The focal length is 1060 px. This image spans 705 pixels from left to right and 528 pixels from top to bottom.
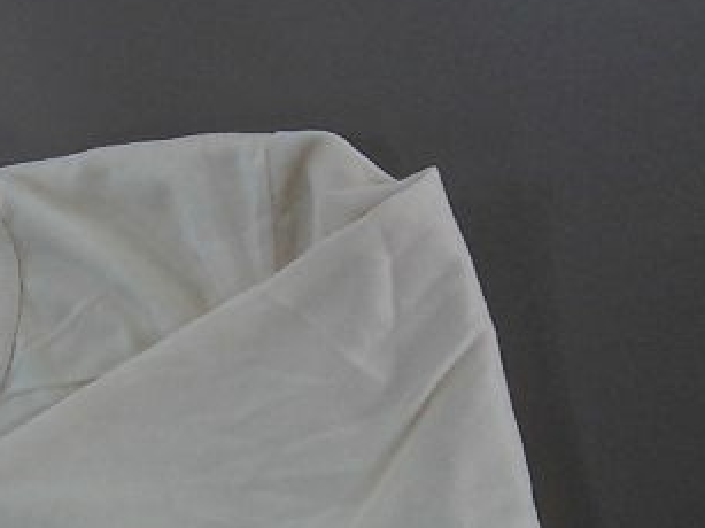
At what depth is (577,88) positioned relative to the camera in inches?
12.00

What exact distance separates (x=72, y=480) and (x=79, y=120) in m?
0.122

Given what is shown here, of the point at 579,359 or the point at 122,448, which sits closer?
the point at 579,359

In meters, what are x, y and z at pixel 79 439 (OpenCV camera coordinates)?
(-0.088, 0.057, 0.334)

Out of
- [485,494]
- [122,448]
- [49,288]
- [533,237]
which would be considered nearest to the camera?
[485,494]

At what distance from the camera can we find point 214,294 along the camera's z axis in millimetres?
326

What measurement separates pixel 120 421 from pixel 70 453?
0.88 inches

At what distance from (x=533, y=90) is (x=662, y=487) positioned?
4.48 inches

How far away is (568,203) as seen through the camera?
0.992 feet

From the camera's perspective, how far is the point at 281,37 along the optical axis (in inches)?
13.24

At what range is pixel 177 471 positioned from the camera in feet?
1.032

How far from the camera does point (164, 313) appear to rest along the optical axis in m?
0.332

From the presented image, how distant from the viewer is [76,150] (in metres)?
0.358

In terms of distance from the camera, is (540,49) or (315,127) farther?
(315,127)

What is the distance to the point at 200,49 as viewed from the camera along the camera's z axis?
34.5 cm

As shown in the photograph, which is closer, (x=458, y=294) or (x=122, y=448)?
(x=458, y=294)

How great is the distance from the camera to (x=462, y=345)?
0.961ft

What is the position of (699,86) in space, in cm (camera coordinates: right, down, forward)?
(9.1, -4.7, 29.4)

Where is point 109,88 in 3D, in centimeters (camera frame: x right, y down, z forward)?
(-8.2, -6.0, 35.6)

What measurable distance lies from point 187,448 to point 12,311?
0.087 m

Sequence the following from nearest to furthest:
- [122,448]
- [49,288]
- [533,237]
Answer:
[533,237]
[122,448]
[49,288]

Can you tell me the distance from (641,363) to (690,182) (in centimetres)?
5.0

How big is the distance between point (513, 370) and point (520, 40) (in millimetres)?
94
